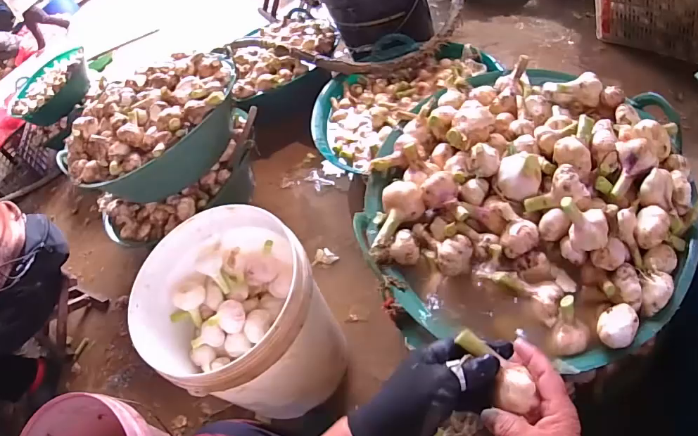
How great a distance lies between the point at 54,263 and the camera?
989 mm

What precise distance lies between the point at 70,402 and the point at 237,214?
44.7cm

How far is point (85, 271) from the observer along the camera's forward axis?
1.280 metres

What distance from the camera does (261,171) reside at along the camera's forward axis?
4.434 feet

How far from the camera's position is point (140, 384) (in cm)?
97.2

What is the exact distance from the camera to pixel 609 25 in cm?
118.3

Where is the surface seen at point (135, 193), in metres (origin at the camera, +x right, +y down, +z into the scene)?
(-0.577, -0.072, 1.075)

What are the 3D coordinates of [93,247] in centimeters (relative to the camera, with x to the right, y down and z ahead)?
(-91.7, 10.1, 136.0)

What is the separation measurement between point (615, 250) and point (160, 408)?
99.9cm

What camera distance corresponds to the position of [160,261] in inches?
28.24

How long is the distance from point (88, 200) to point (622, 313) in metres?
1.783

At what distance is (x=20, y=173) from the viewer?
6.009 ft

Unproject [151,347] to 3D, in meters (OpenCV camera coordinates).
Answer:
(-0.320, 0.214, 0.635)

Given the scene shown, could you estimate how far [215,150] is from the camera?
107.1 cm

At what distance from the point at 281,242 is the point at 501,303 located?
0.401 metres

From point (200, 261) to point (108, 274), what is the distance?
27.41 inches

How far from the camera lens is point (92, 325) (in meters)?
1.137

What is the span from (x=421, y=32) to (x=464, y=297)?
96.8 centimetres
